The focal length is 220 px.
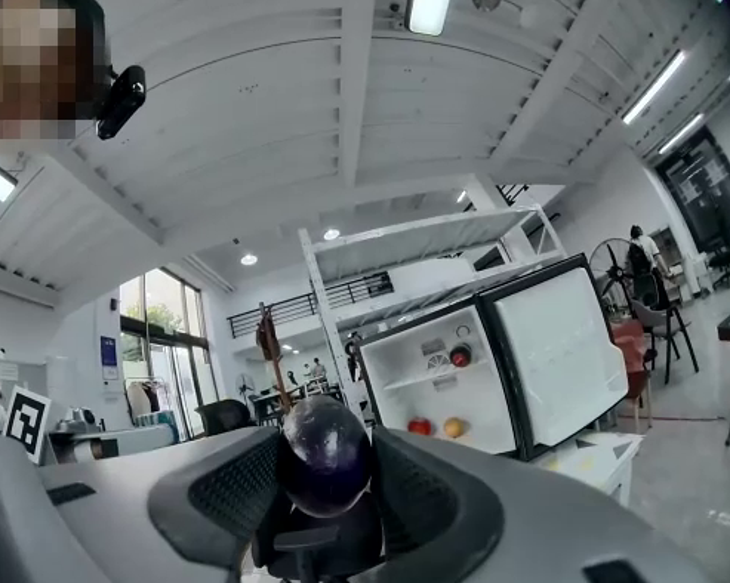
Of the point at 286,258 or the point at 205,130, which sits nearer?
the point at 205,130

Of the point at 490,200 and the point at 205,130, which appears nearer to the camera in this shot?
the point at 205,130

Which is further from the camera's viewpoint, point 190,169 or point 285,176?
point 285,176

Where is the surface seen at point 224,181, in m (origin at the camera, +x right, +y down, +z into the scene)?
(-1.153, -0.982, 1.602)

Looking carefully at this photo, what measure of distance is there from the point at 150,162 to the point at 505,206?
3.209 m

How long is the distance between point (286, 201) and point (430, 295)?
1518mm

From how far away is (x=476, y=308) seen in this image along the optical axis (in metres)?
0.590

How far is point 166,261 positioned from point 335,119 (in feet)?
6.718

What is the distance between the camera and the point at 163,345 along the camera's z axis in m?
3.594

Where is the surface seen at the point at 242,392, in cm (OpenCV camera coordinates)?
(-325.8, 272.0, 505.1)

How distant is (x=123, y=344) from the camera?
250.5 centimetres

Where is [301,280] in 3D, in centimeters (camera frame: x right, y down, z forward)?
(-202.9, -38.0, 700.8)

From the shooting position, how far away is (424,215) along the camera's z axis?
558.1 centimetres

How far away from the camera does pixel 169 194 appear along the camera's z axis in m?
1.402

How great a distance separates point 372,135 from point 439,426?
2.151 m

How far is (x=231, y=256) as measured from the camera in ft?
17.818

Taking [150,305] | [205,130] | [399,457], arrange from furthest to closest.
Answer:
[150,305] > [205,130] > [399,457]

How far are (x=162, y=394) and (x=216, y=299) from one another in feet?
12.030

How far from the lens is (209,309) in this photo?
5554 mm

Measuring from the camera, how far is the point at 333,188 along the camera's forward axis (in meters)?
2.038

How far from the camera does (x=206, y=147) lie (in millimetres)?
1258

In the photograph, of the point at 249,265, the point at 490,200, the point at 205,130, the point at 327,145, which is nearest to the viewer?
the point at 205,130

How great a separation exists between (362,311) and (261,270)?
6438 mm
